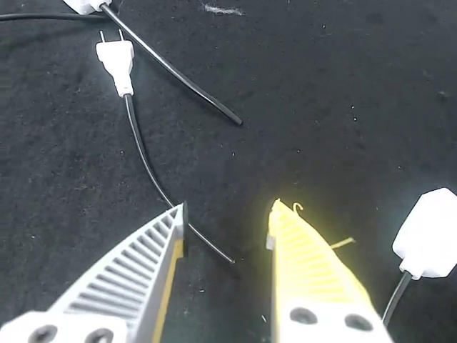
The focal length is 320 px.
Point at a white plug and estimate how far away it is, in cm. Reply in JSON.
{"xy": [425, 239], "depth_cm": 18.6}
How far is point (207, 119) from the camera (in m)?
0.214
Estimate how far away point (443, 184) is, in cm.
21.9
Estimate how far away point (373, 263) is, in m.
0.192
